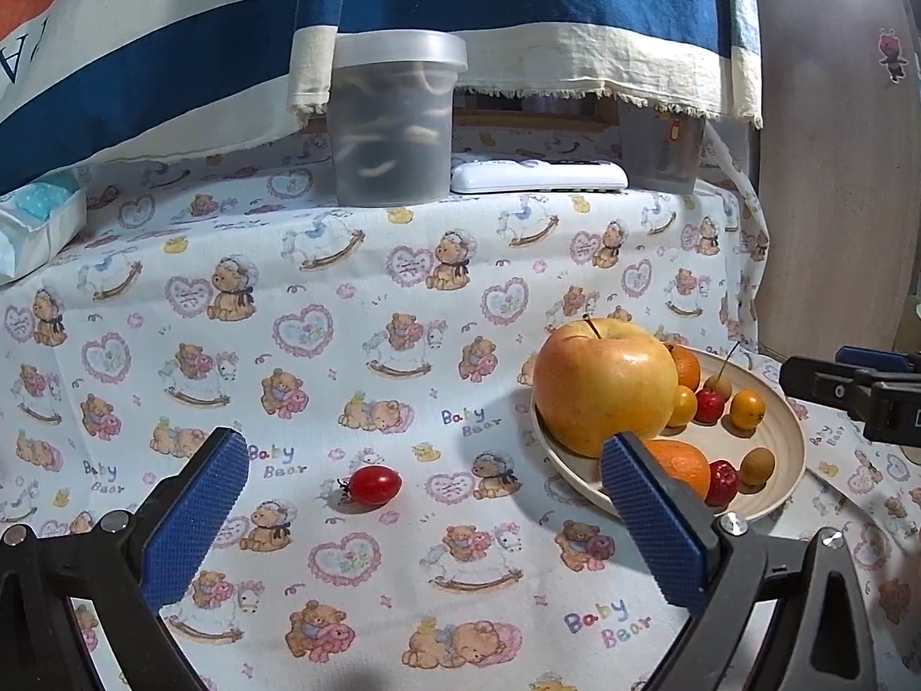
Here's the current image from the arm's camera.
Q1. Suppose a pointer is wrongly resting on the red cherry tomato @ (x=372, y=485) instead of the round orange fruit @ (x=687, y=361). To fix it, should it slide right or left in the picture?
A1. right

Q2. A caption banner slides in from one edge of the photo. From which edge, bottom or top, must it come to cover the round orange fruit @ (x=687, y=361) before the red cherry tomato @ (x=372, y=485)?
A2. top

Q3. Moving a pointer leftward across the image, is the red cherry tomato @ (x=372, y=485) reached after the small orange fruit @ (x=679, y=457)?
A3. yes

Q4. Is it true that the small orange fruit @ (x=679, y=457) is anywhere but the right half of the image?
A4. no

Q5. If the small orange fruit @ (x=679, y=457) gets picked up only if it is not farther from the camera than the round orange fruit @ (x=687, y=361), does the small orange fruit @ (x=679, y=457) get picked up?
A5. yes

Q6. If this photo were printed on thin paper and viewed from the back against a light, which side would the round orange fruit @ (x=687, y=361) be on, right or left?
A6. left

